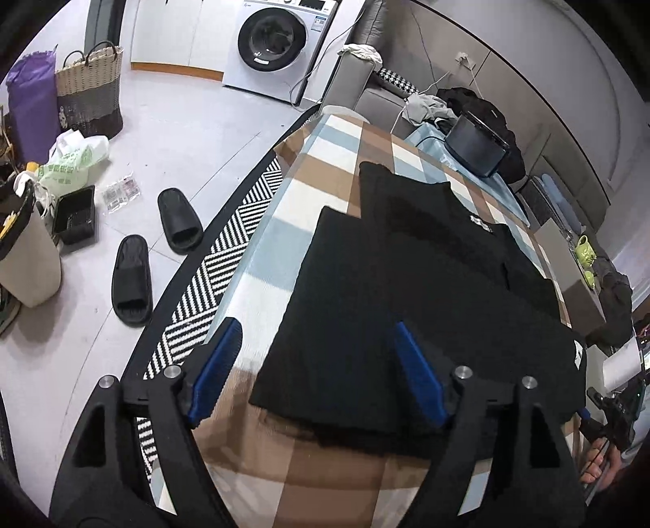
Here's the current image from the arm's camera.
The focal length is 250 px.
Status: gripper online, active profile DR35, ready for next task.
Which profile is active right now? The active profile is DR35.
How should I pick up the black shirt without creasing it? Lift it gently by both shoulders.
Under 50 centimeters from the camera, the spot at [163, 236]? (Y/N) N
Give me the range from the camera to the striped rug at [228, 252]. 84.6 centimeters
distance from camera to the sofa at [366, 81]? 134.0 centimeters
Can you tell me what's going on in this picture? Black clothes lie spread on a checked cloth between two blue-padded gripper jaws, in a room with a washing machine, a grey sofa and slippers on the floor.
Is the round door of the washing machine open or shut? Shut.
